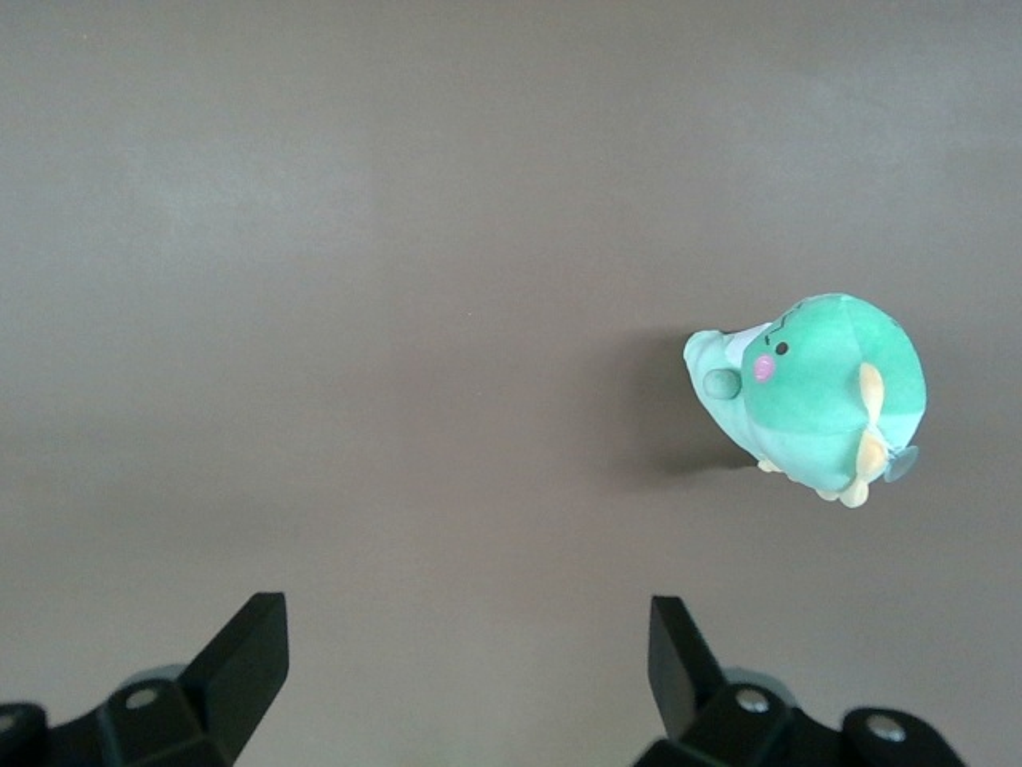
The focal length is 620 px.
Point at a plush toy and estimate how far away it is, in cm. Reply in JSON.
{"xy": [818, 390], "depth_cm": 36.1}
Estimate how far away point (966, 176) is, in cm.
49.9
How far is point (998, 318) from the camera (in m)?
0.523
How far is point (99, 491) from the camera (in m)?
0.561
